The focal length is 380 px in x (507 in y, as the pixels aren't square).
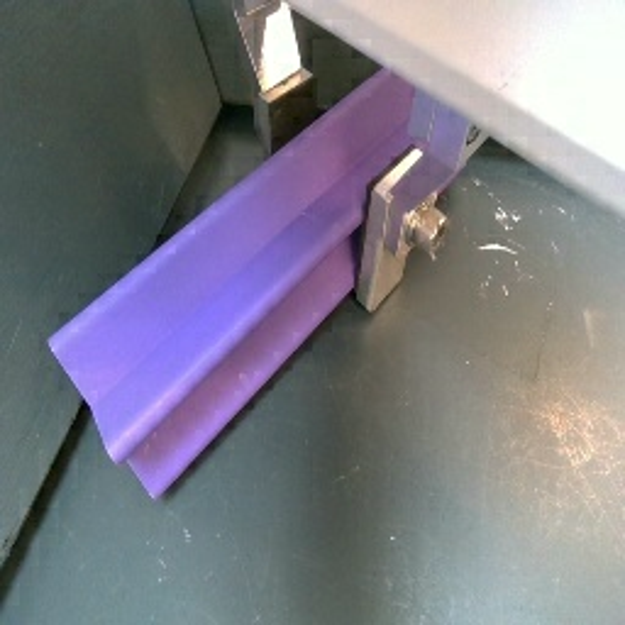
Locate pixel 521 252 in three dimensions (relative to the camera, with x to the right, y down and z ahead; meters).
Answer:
(0.085, -0.018, 0.149)

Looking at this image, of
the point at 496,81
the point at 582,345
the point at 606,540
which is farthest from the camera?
the point at 582,345

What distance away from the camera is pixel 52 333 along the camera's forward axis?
119mm

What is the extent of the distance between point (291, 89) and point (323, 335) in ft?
0.23

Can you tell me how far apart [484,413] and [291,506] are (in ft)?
0.21

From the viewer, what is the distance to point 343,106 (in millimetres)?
133

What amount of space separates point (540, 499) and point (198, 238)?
0.372 feet

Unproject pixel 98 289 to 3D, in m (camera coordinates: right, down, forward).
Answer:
(-0.071, -0.007, 0.131)

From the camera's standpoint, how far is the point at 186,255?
109 millimetres

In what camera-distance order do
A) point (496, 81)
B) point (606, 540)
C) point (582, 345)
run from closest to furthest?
1. point (496, 81)
2. point (606, 540)
3. point (582, 345)

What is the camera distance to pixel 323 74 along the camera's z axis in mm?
176

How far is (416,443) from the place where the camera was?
11.8 centimetres

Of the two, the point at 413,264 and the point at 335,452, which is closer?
the point at 335,452

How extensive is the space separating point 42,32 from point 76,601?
0.452ft

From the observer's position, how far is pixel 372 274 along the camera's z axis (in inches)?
5.14

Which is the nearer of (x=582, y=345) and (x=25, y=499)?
(x=25, y=499)

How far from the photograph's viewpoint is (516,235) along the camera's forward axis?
0.15m

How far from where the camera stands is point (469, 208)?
0.16 metres

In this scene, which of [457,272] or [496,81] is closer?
[496,81]

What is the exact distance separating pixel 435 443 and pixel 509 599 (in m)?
0.04

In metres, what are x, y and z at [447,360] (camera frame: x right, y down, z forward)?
(0.049, 0.011, 0.130)

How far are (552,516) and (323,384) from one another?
0.236ft

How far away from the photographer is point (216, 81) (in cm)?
18.7
